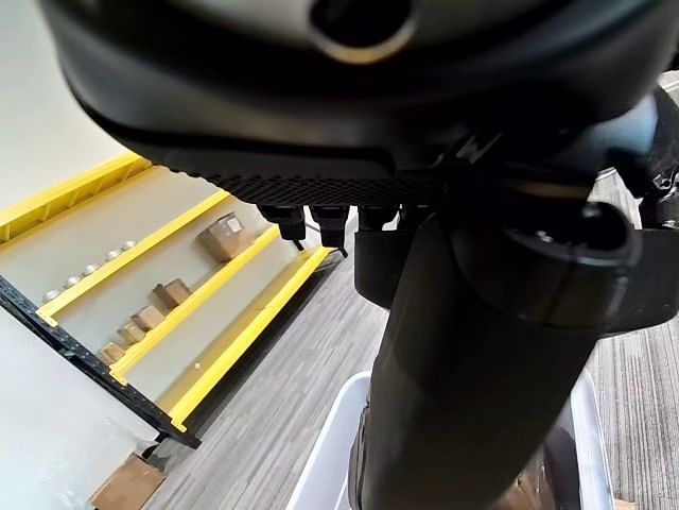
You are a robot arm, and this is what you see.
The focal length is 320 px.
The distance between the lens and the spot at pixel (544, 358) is 0.06 m.
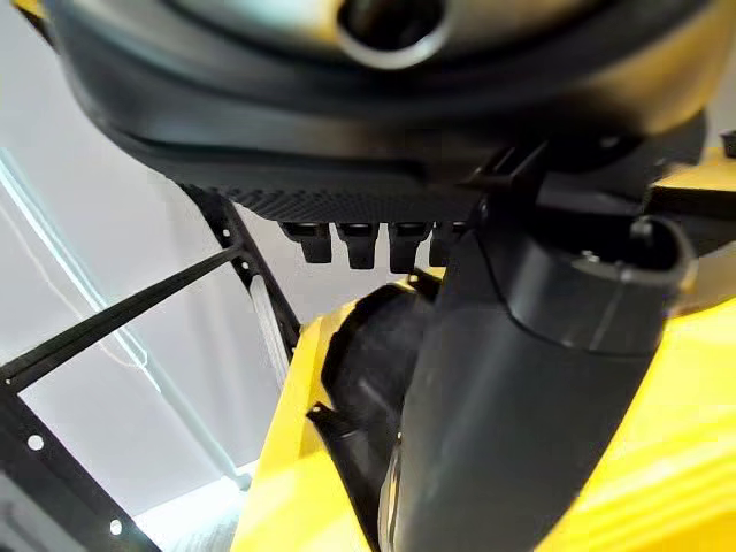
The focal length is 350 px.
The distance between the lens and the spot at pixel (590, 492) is 0.19 m.
